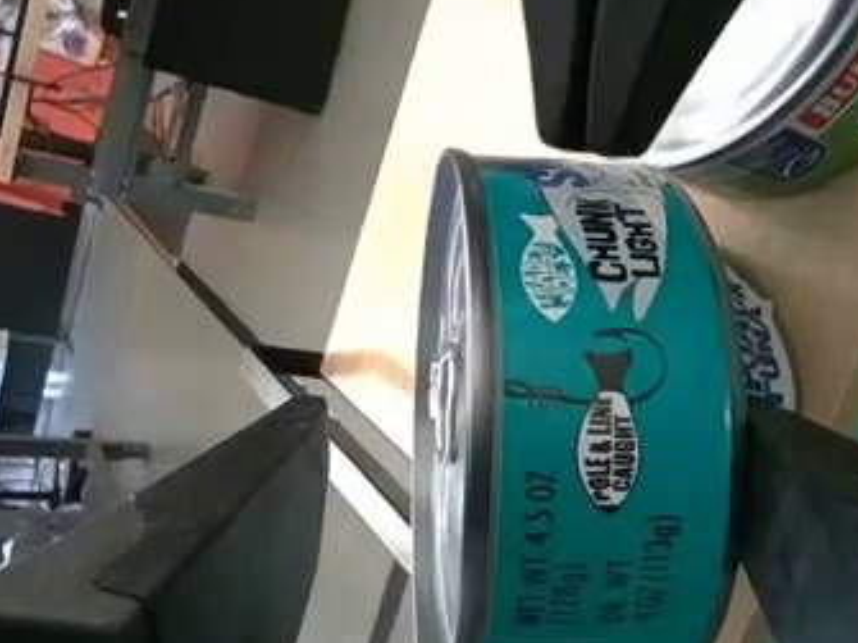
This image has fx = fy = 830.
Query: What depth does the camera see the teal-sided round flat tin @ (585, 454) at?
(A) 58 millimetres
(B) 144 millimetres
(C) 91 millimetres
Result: C
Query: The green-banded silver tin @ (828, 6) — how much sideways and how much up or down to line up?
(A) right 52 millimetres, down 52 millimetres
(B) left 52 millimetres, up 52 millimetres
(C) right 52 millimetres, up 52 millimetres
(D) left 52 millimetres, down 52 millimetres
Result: C
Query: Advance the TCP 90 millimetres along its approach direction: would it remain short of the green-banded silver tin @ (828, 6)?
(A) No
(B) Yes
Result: A
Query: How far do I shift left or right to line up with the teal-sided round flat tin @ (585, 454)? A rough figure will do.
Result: right 5 millimetres
